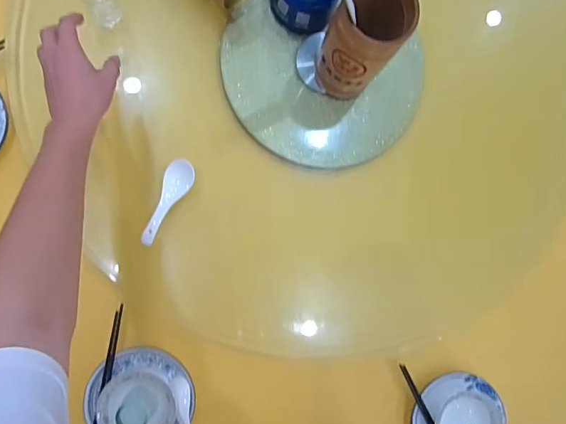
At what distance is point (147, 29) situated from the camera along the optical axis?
707mm

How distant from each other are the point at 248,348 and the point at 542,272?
551mm

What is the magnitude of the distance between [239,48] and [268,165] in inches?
7.76

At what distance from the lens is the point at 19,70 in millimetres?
655

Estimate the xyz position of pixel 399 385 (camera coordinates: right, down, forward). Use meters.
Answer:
(0.199, 0.301, 0.699)

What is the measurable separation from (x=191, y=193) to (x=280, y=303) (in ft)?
0.79

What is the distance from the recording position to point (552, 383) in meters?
0.75

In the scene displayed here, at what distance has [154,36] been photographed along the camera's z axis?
0.71 meters

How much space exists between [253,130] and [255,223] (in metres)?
0.15

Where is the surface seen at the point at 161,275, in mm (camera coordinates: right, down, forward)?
(-195, 104, 649)

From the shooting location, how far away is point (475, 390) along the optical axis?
688 mm

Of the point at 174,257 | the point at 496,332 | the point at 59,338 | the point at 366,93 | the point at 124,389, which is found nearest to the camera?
the point at 59,338

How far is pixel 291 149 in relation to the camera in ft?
2.24

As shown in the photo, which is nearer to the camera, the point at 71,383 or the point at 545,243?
the point at 71,383

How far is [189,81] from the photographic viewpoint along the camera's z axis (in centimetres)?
69.9

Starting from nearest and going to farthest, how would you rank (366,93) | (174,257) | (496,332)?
(174,257), (366,93), (496,332)

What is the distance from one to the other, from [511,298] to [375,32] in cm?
54.6

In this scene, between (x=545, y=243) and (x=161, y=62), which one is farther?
(x=545, y=243)

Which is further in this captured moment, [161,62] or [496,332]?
[496,332]

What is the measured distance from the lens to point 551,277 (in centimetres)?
77.1

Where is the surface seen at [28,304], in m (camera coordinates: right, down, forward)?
(-0.201, 0.073, 0.310)

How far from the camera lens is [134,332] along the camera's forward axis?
2.047ft

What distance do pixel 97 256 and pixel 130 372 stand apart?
0.18 metres
